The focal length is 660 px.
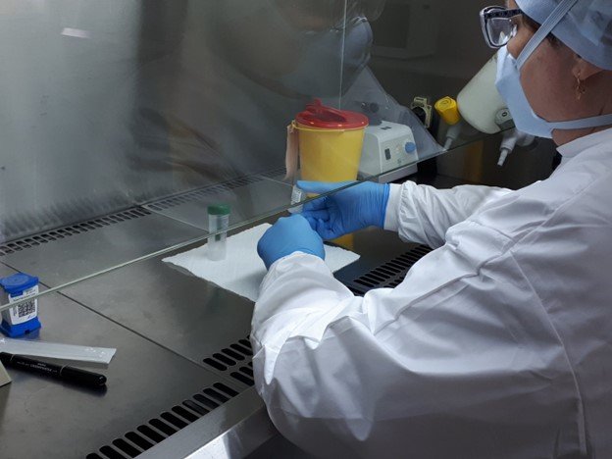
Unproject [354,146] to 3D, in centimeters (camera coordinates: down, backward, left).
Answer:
(-17, -132, -10)

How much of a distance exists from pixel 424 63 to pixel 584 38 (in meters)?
0.91

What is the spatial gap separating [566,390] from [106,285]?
2.88 ft

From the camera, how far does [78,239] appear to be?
112 cm

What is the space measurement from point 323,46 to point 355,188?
0.37m

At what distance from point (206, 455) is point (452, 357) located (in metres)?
0.34

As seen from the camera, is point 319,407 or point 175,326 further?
point 175,326

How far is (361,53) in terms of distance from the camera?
1.57m

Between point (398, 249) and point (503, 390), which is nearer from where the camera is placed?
point (503, 390)

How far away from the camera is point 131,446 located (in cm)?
87

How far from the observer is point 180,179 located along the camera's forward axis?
1.35 m

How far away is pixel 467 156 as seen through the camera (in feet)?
7.09

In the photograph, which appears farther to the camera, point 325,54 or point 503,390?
point 325,54

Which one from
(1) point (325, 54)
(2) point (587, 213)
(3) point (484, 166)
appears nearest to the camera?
(2) point (587, 213)

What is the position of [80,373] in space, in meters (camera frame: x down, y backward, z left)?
(0.22, -0.99, 0.34)

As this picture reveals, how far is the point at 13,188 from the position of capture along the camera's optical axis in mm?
1243

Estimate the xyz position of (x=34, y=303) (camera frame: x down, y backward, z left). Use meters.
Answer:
(0.12, -1.11, 0.46)

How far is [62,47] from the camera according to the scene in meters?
1.22

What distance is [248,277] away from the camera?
1343 millimetres

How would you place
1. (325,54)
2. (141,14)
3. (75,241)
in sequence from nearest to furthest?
(75,241)
(141,14)
(325,54)

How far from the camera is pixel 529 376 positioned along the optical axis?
0.75 m

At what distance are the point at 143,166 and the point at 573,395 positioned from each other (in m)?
0.96

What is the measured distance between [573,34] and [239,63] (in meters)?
0.83
